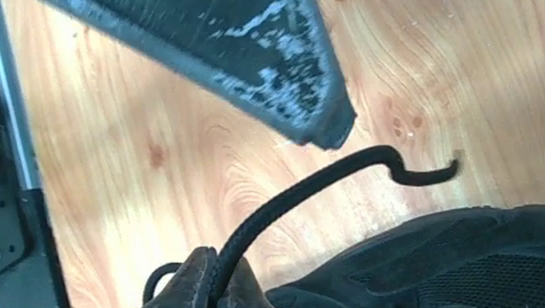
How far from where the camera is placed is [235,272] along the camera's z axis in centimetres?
12.4

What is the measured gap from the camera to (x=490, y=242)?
222 mm

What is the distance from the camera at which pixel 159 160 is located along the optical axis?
1.273ft

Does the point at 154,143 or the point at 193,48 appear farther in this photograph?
the point at 154,143

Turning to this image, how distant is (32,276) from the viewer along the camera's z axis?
0.43 metres

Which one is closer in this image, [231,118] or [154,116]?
[231,118]

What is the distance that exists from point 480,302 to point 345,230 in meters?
0.11

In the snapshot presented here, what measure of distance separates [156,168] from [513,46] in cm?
22.9

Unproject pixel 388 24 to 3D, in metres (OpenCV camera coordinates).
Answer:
(0.062, -0.070, 0.319)

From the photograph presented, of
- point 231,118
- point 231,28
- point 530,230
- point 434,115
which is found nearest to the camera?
point 231,28

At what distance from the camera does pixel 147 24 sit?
9.8 centimetres

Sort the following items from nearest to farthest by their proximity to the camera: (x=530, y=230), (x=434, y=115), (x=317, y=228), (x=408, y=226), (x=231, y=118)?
(x=530, y=230) < (x=408, y=226) < (x=434, y=115) < (x=317, y=228) < (x=231, y=118)

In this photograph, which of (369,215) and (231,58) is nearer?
(231,58)

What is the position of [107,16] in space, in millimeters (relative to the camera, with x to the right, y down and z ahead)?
(-28, -23, 97)

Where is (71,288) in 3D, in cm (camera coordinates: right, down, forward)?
(-15.0, 10.0, 41.3)

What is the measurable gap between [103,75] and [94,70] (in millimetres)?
13

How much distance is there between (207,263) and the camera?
13.2cm

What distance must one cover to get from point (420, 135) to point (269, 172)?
0.299 feet

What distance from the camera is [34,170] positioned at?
1.531ft

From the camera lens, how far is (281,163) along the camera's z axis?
33.9 centimetres

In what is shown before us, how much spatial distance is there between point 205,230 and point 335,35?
0.466 feet

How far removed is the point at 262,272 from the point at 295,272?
0.072ft

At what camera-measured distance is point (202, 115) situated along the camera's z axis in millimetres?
375
